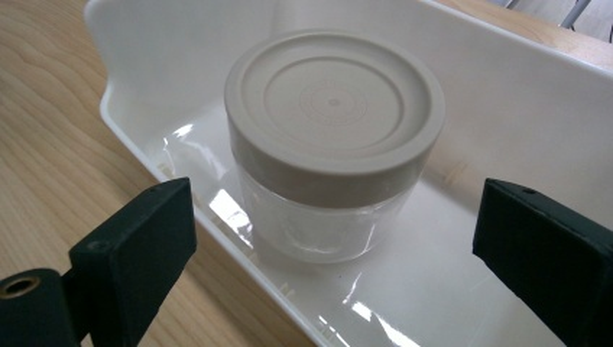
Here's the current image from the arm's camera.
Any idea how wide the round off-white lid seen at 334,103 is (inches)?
2.8 inches
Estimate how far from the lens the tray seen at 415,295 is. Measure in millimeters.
156 millimeters
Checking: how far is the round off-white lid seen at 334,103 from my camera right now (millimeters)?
117 millimeters
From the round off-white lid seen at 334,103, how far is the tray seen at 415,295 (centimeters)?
10.5 centimeters
